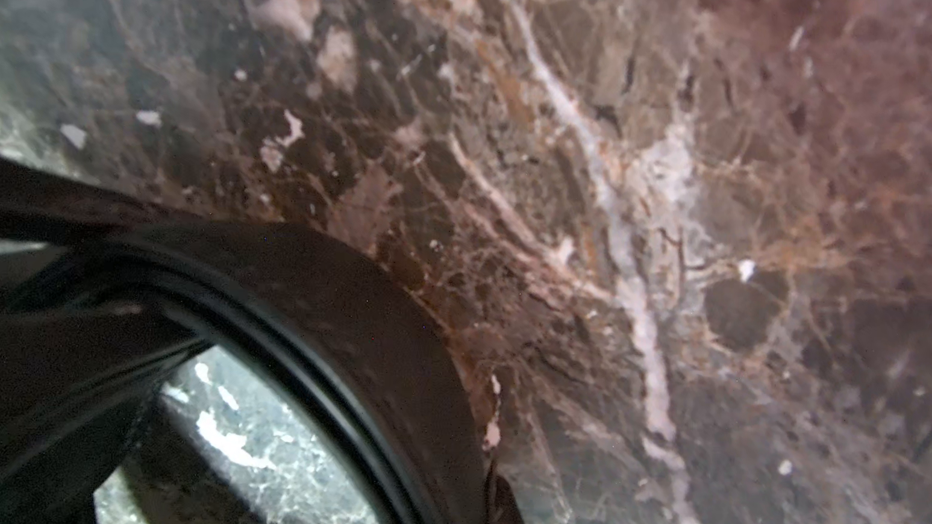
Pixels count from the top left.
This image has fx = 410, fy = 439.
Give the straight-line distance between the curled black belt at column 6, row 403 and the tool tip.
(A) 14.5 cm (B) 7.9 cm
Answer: B
